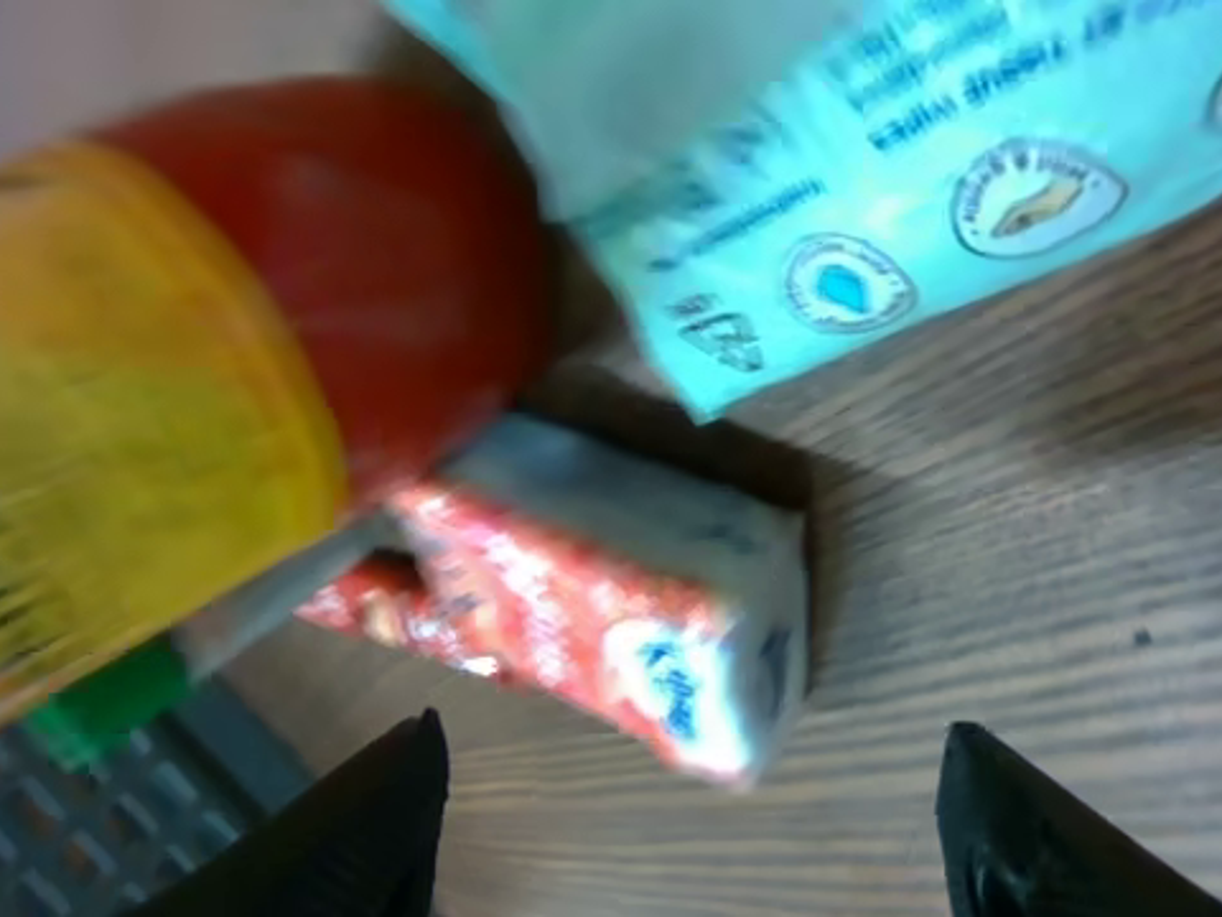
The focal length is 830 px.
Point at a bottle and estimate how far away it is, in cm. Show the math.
Location: (217, 304)
Endpoints: (20, 160), (259, 569)
Apparent span = sqrt((259 - 20)**2 + (569 - 160)**2) = 474 px
Actual span ~ 5.4 cm
Distance = focal length * actual span / apparent span = 830 * 5.4 / 474 = 9.5 cm
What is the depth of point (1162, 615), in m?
0.107
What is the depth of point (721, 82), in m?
0.070
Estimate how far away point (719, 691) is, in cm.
12.5
